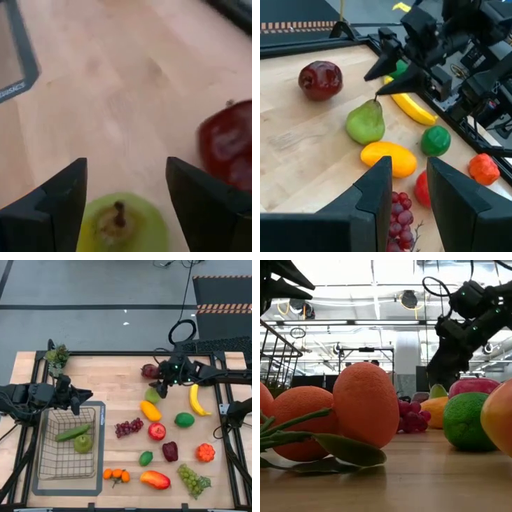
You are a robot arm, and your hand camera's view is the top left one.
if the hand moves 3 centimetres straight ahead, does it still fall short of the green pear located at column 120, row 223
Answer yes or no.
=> yes
